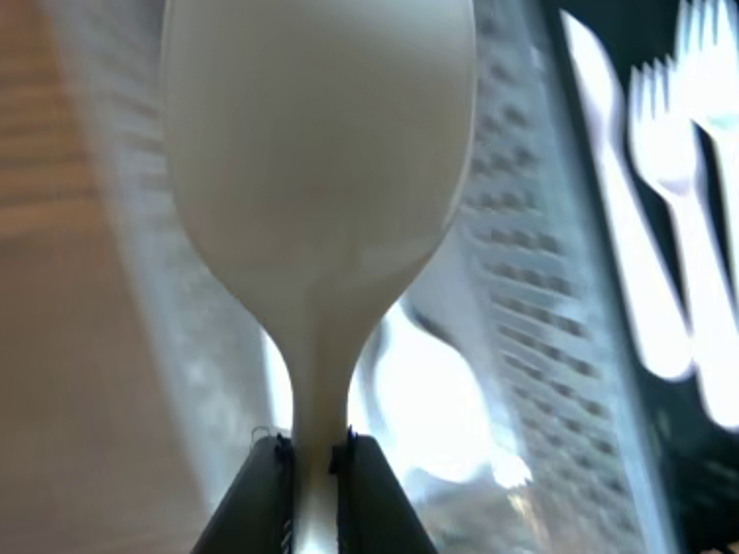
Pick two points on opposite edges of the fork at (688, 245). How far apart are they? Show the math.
Physical size ≈ 16.1 cm
Edge pixels: (644, 69), (735, 431)
Size in pixels = √((735 - 644)² + (431 - 69)²) = 373 px
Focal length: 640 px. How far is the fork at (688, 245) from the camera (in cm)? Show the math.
Depth = focal length × physical size / size in pixels = 640 × 16.1 / 373 = 27.6 cm
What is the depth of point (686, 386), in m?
0.273
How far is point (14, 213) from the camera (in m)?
0.265
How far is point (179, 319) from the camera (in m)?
0.271
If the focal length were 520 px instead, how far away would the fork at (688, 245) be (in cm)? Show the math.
Depth = focal length × physical size / size in pixels = 520 × 16.1 / 373 = 22.4 cm
